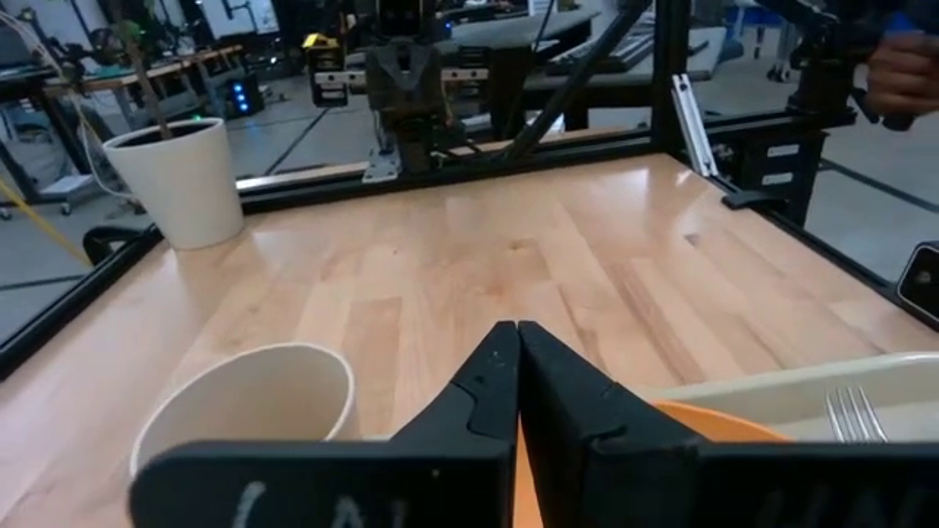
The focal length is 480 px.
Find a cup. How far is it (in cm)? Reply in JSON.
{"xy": [241, 411], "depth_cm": 21.6}
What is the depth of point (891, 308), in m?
0.345
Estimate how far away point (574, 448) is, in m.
0.065
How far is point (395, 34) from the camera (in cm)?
47.1
